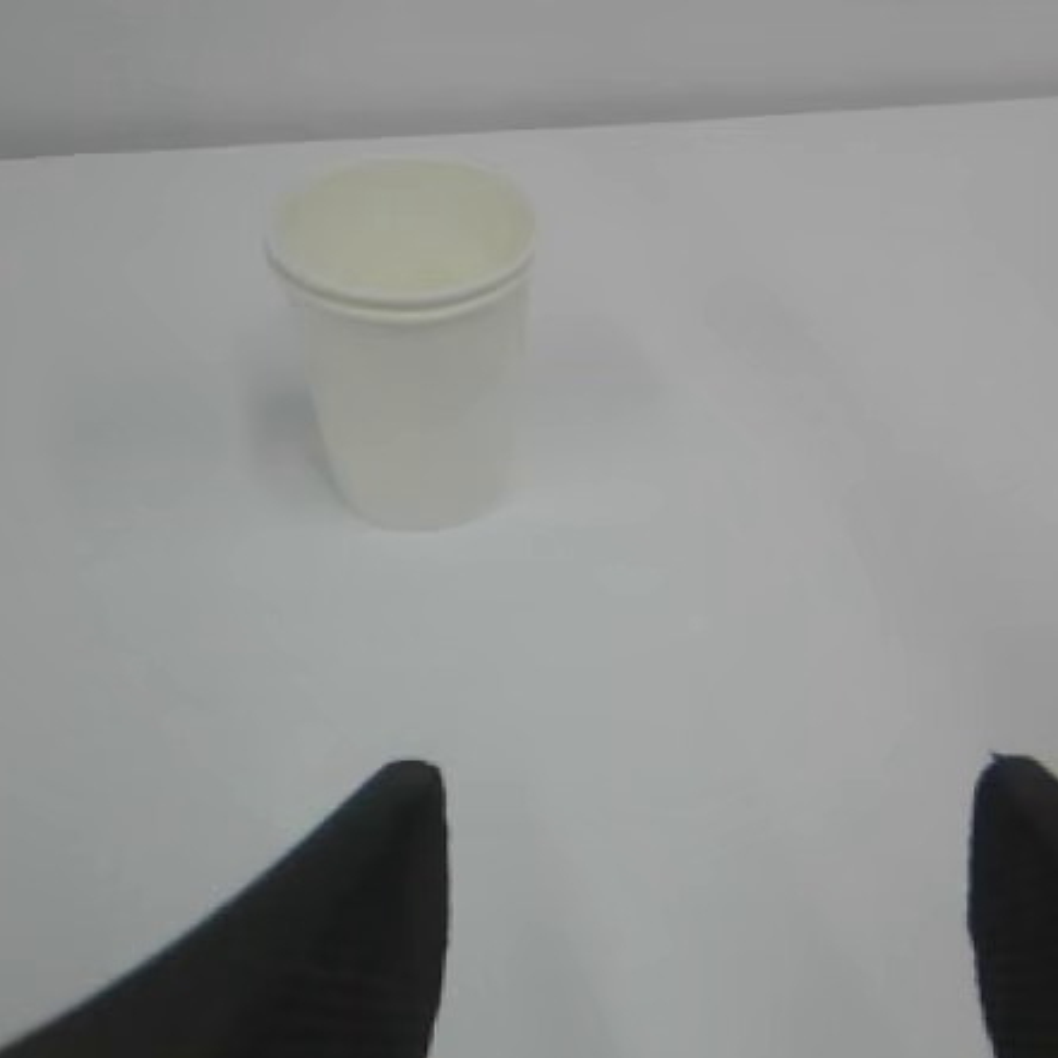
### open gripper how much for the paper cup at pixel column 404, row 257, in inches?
approximately 2.2 inches

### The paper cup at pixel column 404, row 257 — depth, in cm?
approximately 33.8 centimetres

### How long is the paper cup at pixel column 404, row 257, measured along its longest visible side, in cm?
approximately 10.0 centimetres

